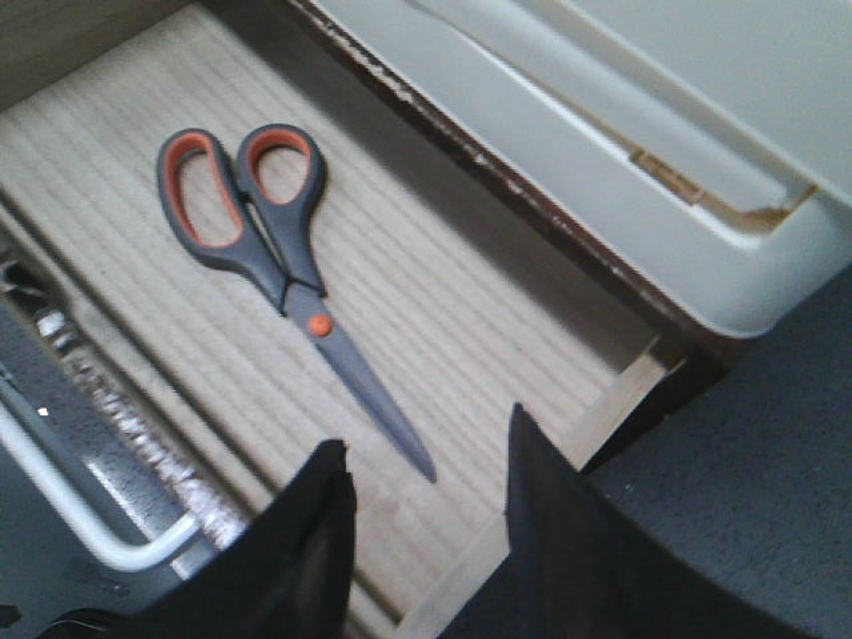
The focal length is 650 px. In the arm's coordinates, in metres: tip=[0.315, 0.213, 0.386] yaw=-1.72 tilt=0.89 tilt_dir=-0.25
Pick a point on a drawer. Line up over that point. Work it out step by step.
Drawer: at (474, 318)
Going straight down, the gripper lands at: (391, 593)
Gap right in the image ~ 0.037 m
Gap up in the image ~ 0.114 m
Image right, in the arm's axes = (cos(yaw), sin(yaw)) = (cos(-1.72), sin(-1.72)) = (-0.149, -0.989)
Image up, in the arm's axes = (-sin(yaw), cos(yaw)) = (0.989, -0.149)
Move = gap right * image right + gap up * image up = 0.037 * (-0.149, -0.989) + 0.114 * (0.989, -0.149) = (0.107, -0.054) m
New position = tip + move = (0.315, 0.213) + (0.107, -0.054) = (0.422, 0.159) m
Distance to move = sqrt(0.107**2 + (-0.054)**2) = 0.120 m
Lined up before moving (within 0.02 m)? 0.120 >= 0.02, so no
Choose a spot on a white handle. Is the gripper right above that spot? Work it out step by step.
White handle: at (125, 558)
Going straight down, the gripper lands at: (391, 593)
Gap right in the image ~ -0.088 m
Gap up in the image ~ 0.008 m
Image right, in the arm's axes = (cos(yaw), sin(yaw)) = (cos(-1.72), sin(-1.72)) = (-0.149, -0.989)
Image up, in the arm's axes = (-sin(yaw), cos(yaw)) = (0.989, -0.149)
Move = gap right * image right + gap up * image up = -0.088 * (-0.149, -0.989) + 0.008 * (0.989, -0.149) = (0.021, 0.086) m
New position = tip + move = (0.315, 0.213) + (0.021, 0.086) = (0.336, 0.299) m
Distance to move = sqrt(0.021**2 + 0.086**2) = 0.089 m
Lined up (within 0.02 m)? 0.089 >= 0.02, so no
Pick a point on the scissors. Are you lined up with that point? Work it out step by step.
Scissors: at (280, 266)
Going straight down, the gripper lands at: (391, 593)
Gap right in the image ~ -0.052 m
Gap up in the image ~ 0.134 m
Image right, in the arm's axes = (cos(yaw), sin(yaw)) = (cos(-1.72), sin(-1.72)) = (-0.149, -0.989)
Image up, in the arm's axes = (-sin(yaw), cos(yaw)) = (0.989, -0.149)
Move = gap right * image right + gap up * image up = -0.052 * (-0.149, -0.989) + 0.134 * (0.989, -0.149) = (0.140, 0.031) m
New position = tip + move = (0.315, 0.213) + (0.140, 0.031) = (0.455, 0.244) m
Distance to move = sqrt(0.140**2 + 0.031**2) = 0.143 m
Lined up (within 0.02 m)? 0.143 >= 0.02, so no
